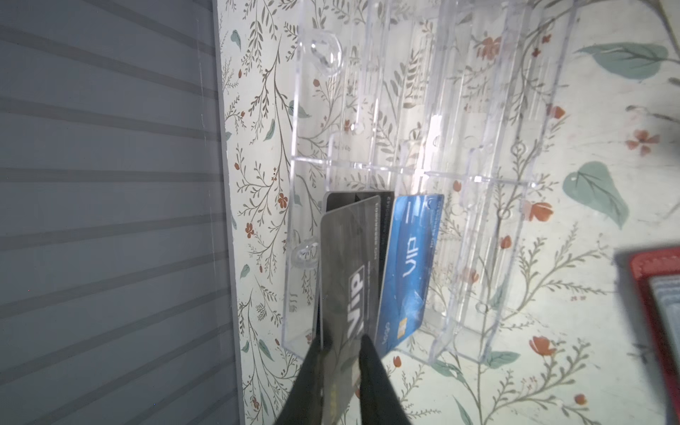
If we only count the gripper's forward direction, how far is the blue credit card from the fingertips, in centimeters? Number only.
4.9

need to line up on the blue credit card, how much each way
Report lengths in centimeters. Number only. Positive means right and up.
(3.9, 3.2)

